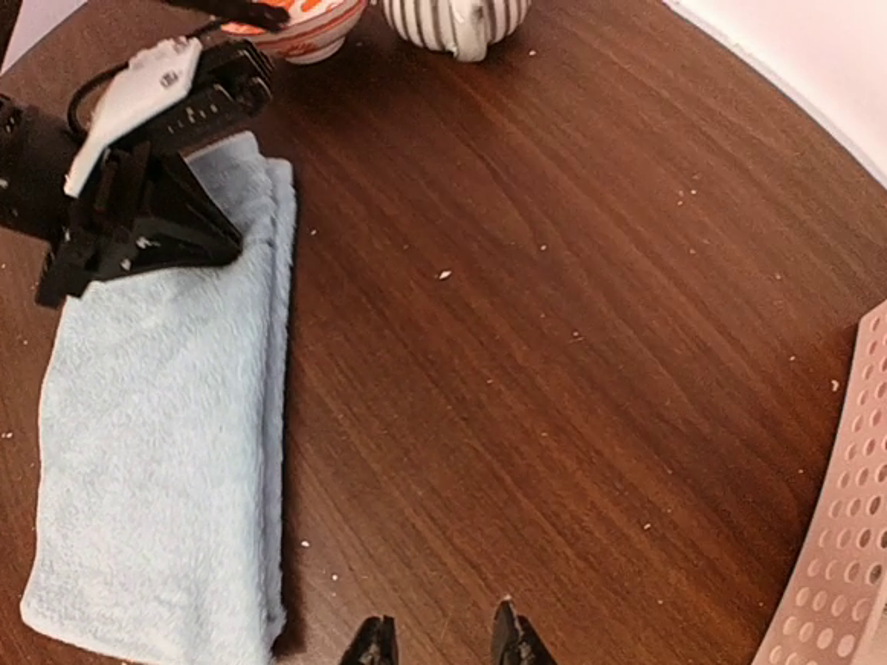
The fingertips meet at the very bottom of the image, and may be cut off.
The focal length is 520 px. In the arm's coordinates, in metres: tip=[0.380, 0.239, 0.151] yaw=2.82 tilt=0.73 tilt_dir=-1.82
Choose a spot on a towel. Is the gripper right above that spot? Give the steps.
Towel: pixel (156, 571)
Going straight down, the gripper lands at: (467, 576)
Offset right in the image ≈ -0.164 m
Offset up in the image ≈ -0.007 m
Image right, in the arm's axes = (cos(yaw), sin(yaw)) = (cos(2.82), sin(2.82)) = (-0.949, 0.316)
Image up, in the arm's axes = (-sin(yaw), cos(yaw)) = (-0.316, -0.949)
Move = offset right * image right + offset up * image up = -0.164 * (-0.949, 0.316) + (-0.007) * (-0.316, -0.949) = (0.158, -0.045) m
Target = tip + move = (0.380, 0.239) + (0.158, -0.045) = (0.538, 0.194) m
Distance to move = sqrt(0.158^2 + (-0.045)^2) = 0.164 m
Lined up (within 0.02 m)? 0.164 >= 0.02, so no
